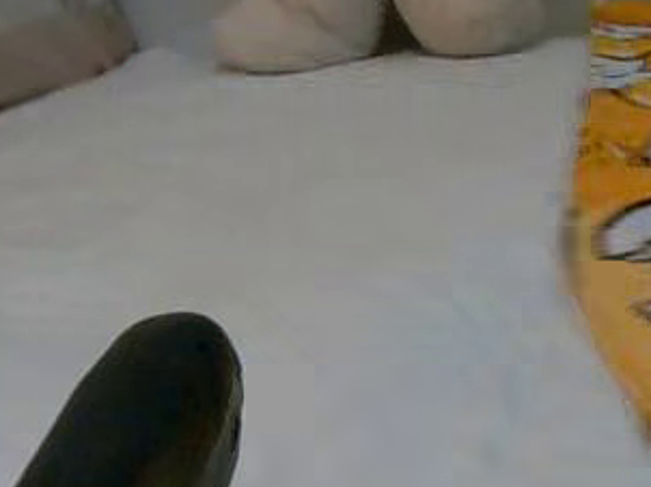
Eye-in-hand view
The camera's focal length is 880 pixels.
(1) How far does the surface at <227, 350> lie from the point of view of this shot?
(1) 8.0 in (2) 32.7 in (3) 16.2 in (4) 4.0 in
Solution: (4)
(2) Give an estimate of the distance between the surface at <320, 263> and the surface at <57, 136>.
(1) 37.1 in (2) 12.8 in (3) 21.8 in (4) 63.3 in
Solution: (3)
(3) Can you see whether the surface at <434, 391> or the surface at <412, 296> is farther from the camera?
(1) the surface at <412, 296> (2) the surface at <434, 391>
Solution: (1)
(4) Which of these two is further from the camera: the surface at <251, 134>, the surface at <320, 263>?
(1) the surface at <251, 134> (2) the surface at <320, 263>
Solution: (1)
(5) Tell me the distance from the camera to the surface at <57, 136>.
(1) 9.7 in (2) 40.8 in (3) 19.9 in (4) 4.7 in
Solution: (2)
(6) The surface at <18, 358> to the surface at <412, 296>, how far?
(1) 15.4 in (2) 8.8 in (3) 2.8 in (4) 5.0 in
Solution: (2)
